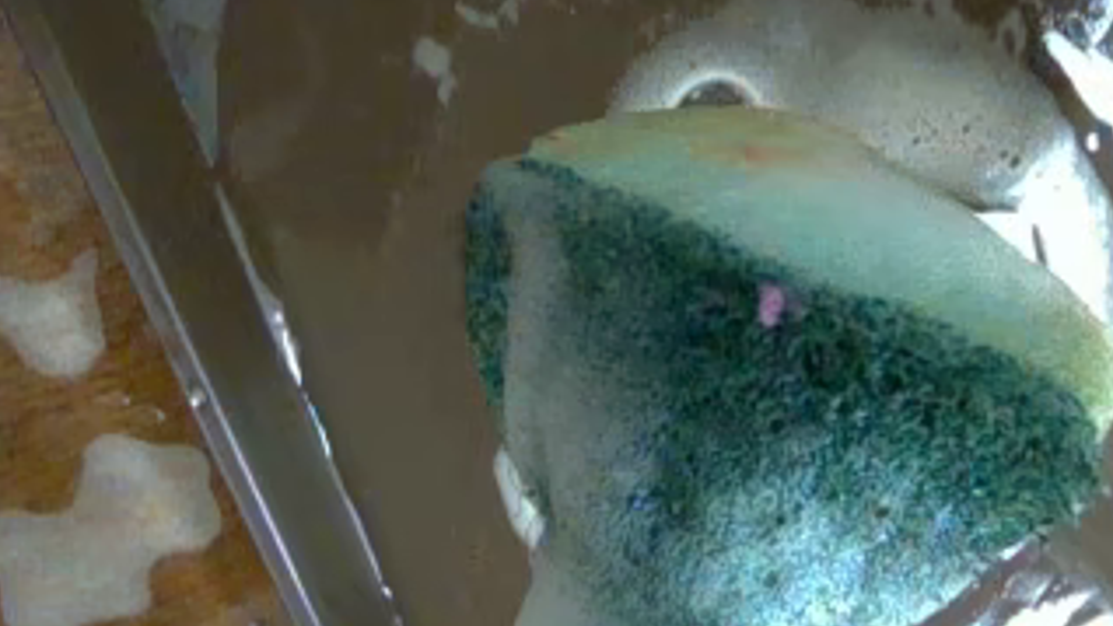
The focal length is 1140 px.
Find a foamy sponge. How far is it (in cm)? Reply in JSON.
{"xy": [810, 386], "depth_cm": 7.8}
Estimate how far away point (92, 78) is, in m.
0.145
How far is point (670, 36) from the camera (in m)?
0.184
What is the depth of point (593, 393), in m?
0.082
